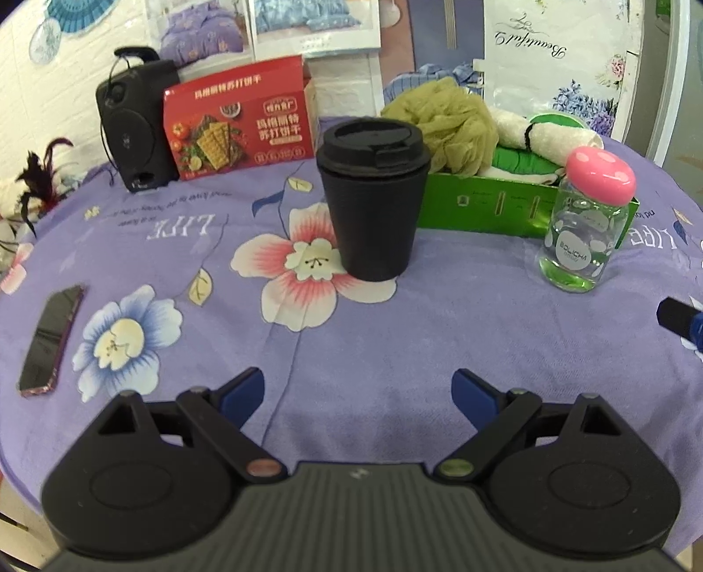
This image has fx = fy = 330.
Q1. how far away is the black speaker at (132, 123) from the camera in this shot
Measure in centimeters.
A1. Somewhere near 37.2 centimeters.

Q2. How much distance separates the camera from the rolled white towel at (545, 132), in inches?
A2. Around 10.7 inches.

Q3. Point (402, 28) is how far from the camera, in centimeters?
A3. It's roughly 38.8 centimeters from the lens.

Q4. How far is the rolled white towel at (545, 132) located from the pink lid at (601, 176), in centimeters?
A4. The distance is about 11.5 centimeters.

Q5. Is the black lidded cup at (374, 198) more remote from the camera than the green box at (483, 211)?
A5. Nope

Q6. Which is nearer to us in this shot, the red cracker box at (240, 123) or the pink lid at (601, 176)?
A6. Pretty sure it's the pink lid.

